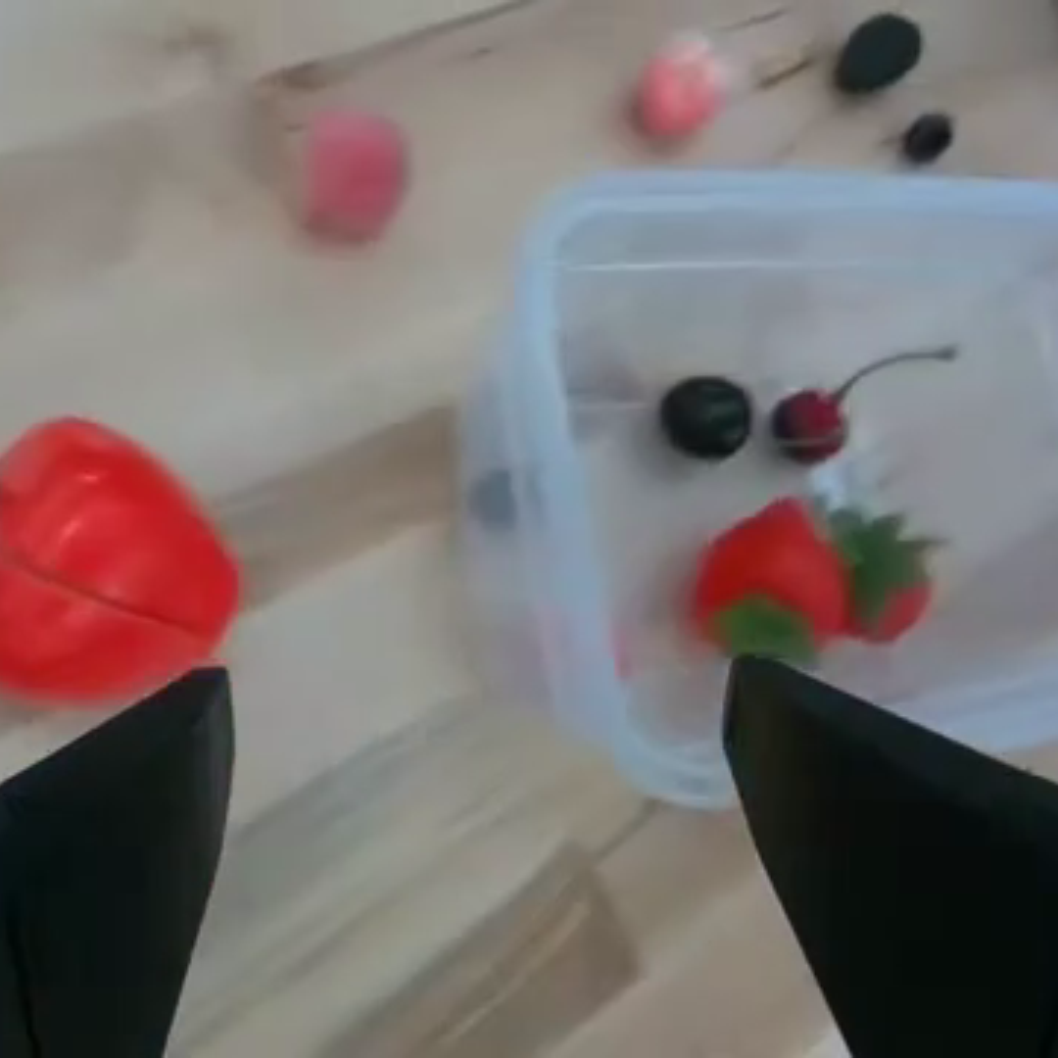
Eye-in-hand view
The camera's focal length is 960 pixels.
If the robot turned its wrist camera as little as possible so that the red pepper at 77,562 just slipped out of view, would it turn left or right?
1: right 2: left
1
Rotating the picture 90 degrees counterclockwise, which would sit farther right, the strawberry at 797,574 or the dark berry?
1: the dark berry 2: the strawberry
2
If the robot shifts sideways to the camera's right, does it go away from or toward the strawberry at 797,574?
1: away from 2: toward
2
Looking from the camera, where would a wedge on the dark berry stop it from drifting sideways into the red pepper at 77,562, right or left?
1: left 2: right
1
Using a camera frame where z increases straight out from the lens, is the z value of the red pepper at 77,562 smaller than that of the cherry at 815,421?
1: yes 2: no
1
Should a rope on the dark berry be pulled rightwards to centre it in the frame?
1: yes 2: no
2
